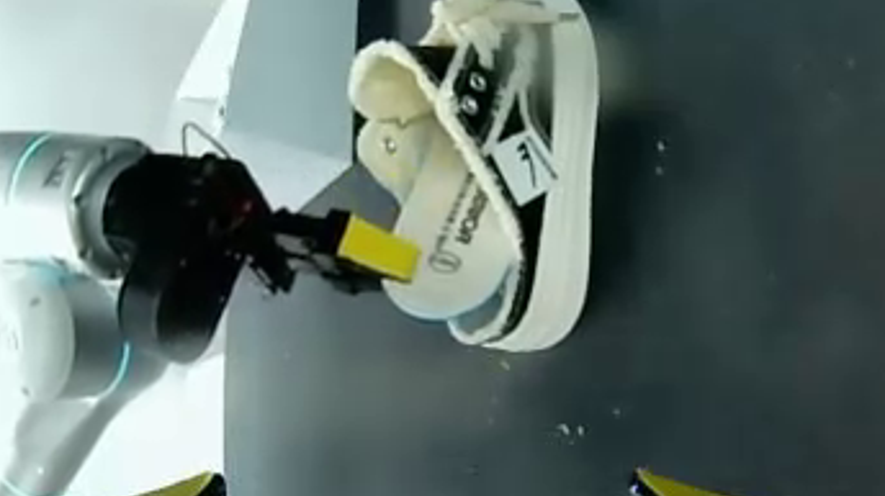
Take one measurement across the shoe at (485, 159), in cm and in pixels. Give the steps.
Real size ≈ 13.2 cm
Edges: (358, 159), (590, 159)
Size in pixels = 590 − 358 = 232 px
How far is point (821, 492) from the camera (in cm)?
17.3
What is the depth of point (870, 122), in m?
0.17
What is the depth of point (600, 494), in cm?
26.3
